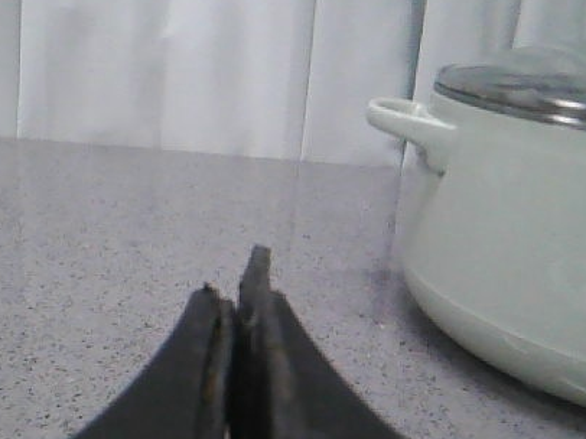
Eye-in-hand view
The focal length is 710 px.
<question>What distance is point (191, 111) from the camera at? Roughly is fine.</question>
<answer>78cm</answer>
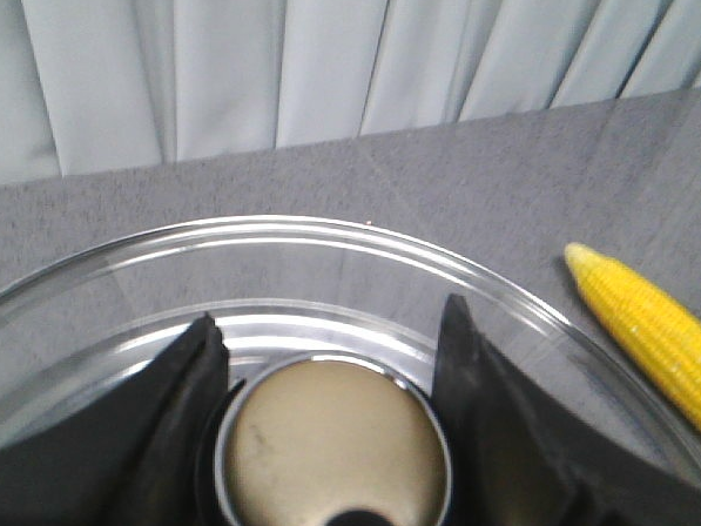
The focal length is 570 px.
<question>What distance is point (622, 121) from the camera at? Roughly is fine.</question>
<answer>70cm</answer>
